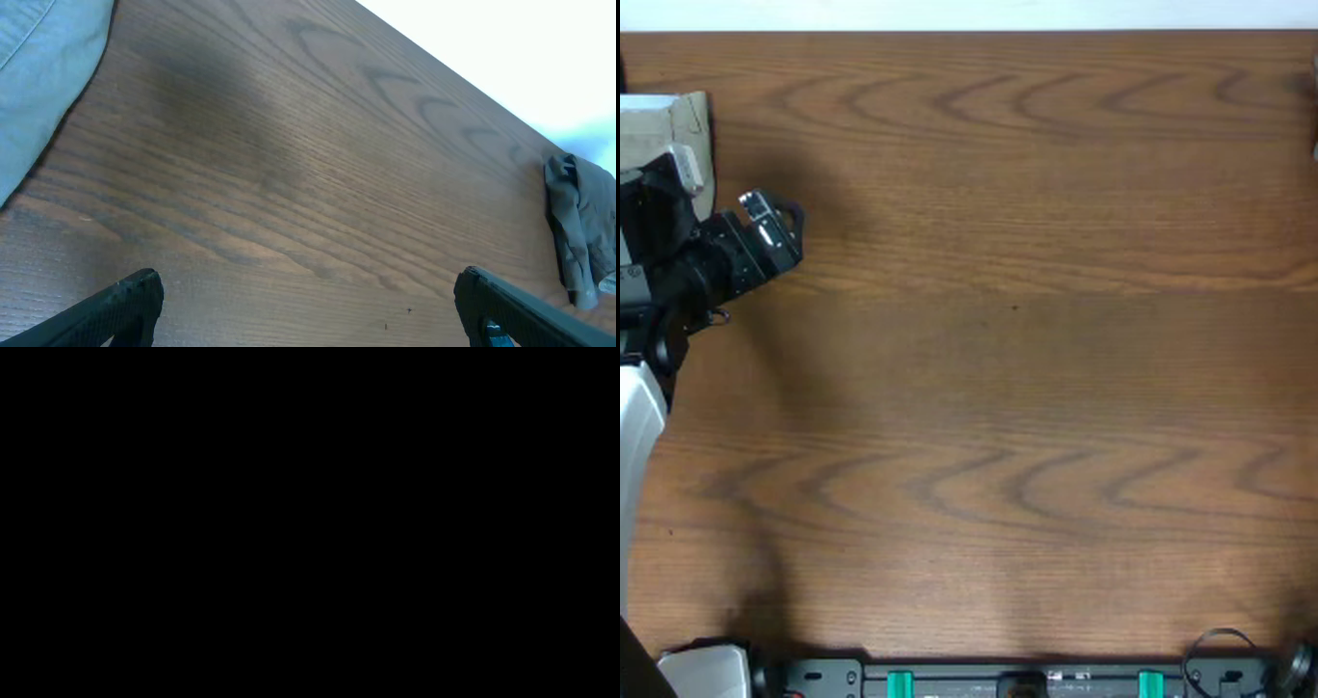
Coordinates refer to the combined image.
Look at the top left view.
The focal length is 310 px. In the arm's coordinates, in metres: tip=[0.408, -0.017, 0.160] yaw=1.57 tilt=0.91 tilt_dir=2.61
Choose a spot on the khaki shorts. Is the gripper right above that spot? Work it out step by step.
Khaki shorts: pixel (43, 67)
Going straight down, the gripper lands at: (184, 273)
Offset right in the picture: about -0.106 m
Offset up in the picture: about 0.126 m
Picture right, in the arm's axes = (cos(yaw), sin(yaw)) = (cos(1.57), sin(1.57)) = (0.001, 1.000)
Picture up, in the arm's axes = (-sin(yaw), cos(yaw)) = (-1.000, 0.001)
Move = offset right * picture right + offset up * picture up = -0.106 * (0.001, 1.000) + 0.126 * (-1.000, 0.001) = (-0.126, -0.106) m
Goal = tip + move = (0.408, -0.017) + (-0.126, -0.106) = (0.282, -0.123) m
Length of the move = sqrt((-0.126)^2 + (-0.106)^2) = 0.165 m
Lined up (within 0.02 m)? 0.165 >= 0.02, so no
